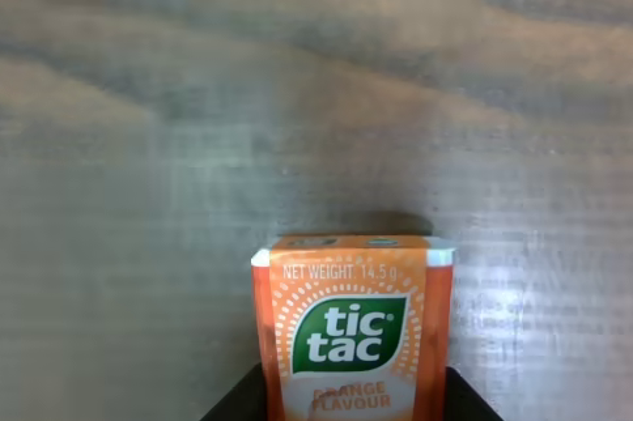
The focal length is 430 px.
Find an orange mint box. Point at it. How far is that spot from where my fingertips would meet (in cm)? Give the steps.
Where the fingertips would meet: at (347, 393), depth ≈ 9.6 cm
Orange mint box: at (351, 289), depth ≈ 7.7 cm
Forward = object depth - fingertip depth = 7.7 - 9.6 = -1.9 cm
Right of the fingertips ≈ 0.1 cm
Down from the fingertips ≈ -2.6 cm
Total distance = √(forward² + right² + down²) = √((-1.9)² + 0.1² + (-2.6)²) = 3.2 cm
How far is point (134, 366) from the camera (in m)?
0.099
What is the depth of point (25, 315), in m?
0.097
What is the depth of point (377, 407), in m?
0.080
